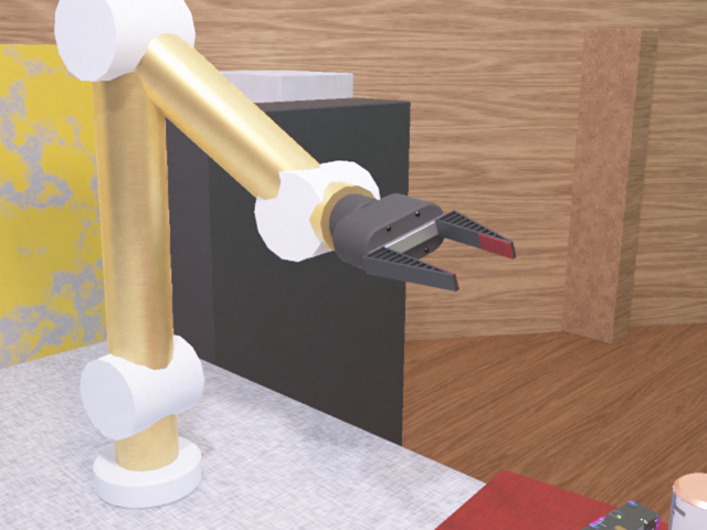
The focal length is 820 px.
Query: What's the camera's distance to pixel (72, 351)? A rough figure will do. Reply in plain English.
Result: The camera's distance to pixel (72, 351) comes out to 1432 millimeters.
Query: Pixel (256, 75) — depth? A rough figure will do. Reply in plain English.
Result: Relative to the camera, pixel (256, 75) sits at a depth of 2853 millimeters.
Query: I want to know how far pixel (210, 188) is from the camera. A rough figure will do. Reply in plain English.
Result: The image puts pixel (210, 188) at a depth of 1745 millimeters.
Query: Quick one: pixel (96, 448) or pixel (252, 134), which is farther out from the camera? Reply in plain English.
Result: Between pixel (252, 134) and pixel (96, 448), the object deeper in the scene is pixel (96, 448).
Query: What's the camera depth reading for pixel (137, 14)? A rough figure will do. Reply in plain English.
Result: Looking through the camera, pixel (137, 14) is about 820 millimeters away.
